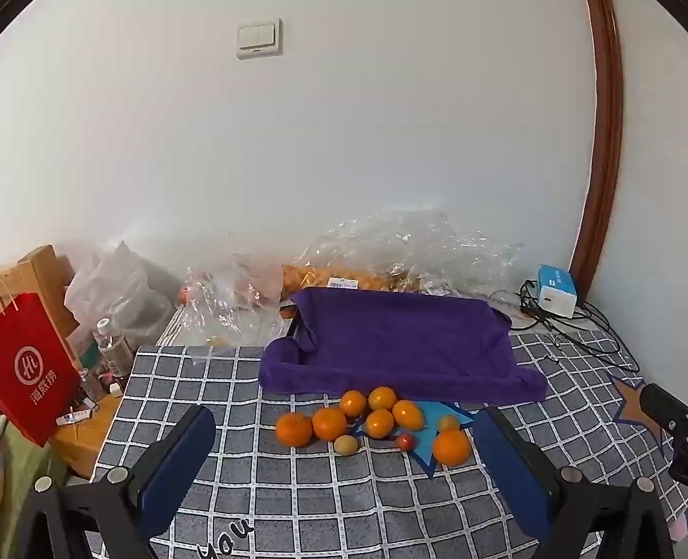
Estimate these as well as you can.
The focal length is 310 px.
the spot at x=403, y=476–the spot at x=516, y=229 distance (inches) ... 23.8
the spot at x=446, y=422 vs the spot at x=160, y=111 closest ... spot at x=446, y=422
depth at the spot at x=516, y=229 (inches) ... 25.4
nearest to cam (the spot at x=202, y=389|the spot at x=403, y=476) ... spot at x=403, y=476
the spot at x=182, y=380 depth (from camera) (inches) ... 14.7
the spot at x=422, y=408 camera distance (inches) ... 14.0
est. distance the spot at x=422, y=408 to the spot at x=182, y=380 (inches) ... 12.8
